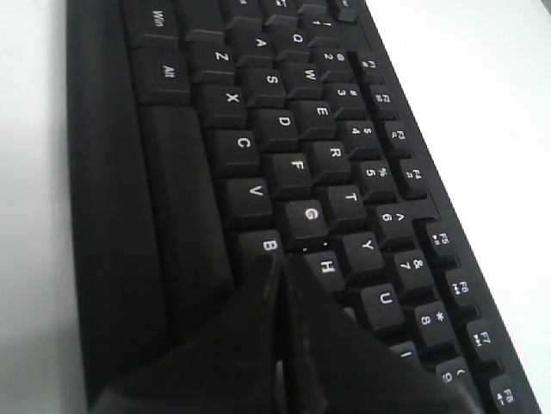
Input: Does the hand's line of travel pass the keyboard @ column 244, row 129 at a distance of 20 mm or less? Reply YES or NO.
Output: NO.
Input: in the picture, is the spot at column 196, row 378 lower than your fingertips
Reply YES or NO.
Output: YES.
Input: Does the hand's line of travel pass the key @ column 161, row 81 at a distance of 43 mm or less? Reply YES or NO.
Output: NO.
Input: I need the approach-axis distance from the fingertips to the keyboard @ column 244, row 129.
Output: 5.1 cm.
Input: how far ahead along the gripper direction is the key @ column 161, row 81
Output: 4.8 cm.
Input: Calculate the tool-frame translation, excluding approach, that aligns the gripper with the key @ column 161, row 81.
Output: Left: 4.0 cm / up: 5.7 cm.
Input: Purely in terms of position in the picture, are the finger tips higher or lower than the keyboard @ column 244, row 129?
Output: Lower.
